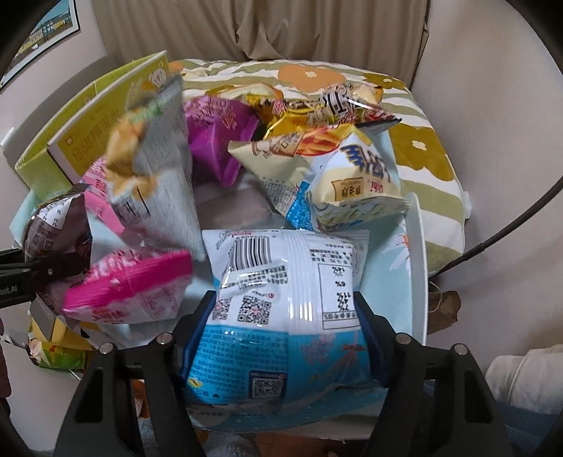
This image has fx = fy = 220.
How far does the point at (457,159) lie from the point of view of this shot in centimetres? No need to be exact. Number only.
Answer:
59
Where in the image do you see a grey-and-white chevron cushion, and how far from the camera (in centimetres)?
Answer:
Can't see any grey-and-white chevron cushion
Point to a blurred silver bag, then give the depth in centimetres.
Answer:
(158,168), 11 centimetres
Give the pixel coordinates of a purple bag.
Answer:
(217,140)
